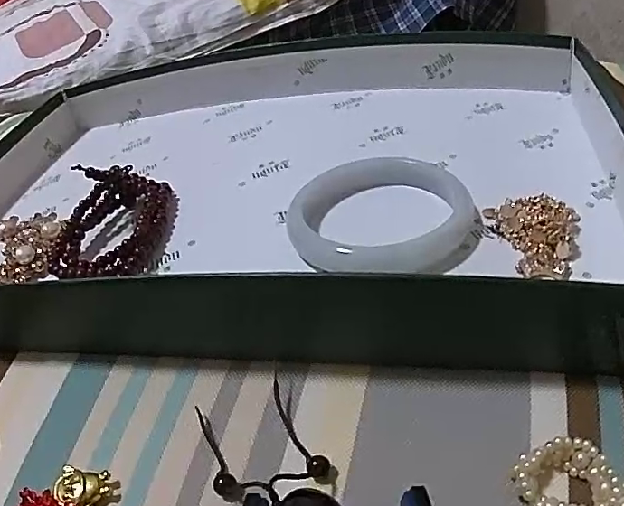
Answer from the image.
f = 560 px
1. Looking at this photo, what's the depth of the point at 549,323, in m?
Depth: 0.131 m.
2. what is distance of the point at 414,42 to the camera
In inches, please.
Its depth is about 11.7 in.
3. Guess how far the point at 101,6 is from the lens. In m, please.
0.711 m from the camera.
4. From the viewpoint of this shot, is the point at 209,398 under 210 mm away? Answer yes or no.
Yes.
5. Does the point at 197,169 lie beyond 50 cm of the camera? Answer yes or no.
No.
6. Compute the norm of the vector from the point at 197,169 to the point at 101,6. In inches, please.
Straight line: 23.4 in.
